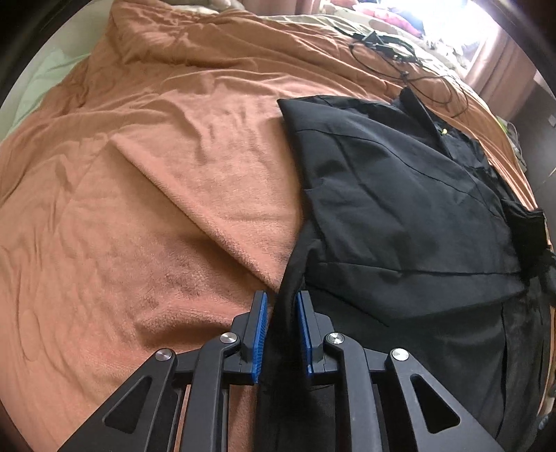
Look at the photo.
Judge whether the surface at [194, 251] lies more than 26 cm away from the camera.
No.

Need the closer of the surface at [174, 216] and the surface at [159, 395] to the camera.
surface at [159, 395]

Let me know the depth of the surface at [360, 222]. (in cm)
14.3

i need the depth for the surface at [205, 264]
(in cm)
13.6

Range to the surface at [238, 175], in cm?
17.7

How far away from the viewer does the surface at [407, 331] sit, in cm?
11.7

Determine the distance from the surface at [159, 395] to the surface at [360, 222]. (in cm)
15.0

